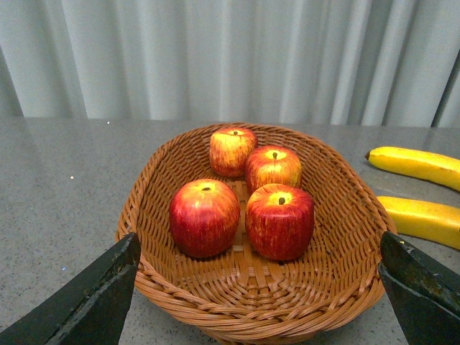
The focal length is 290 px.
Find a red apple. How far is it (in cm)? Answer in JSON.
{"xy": [231, 144], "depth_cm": 37.8}
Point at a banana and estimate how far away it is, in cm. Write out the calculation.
Pixel: (433, 222)
Opposite edges: (415, 236), (424, 201)
Size in pixels = √((424 - 415)² + (236 - 201)²) = 36 px
True size ≈ 4.1 cm
Depth = focal length · true size / size in pixels = 290 · 4.1 / 36 = 33.0 cm
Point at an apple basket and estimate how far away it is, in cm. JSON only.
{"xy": [243, 297], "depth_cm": 23.8}
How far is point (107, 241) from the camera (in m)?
0.316
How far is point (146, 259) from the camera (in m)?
0.216
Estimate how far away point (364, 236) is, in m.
0.254
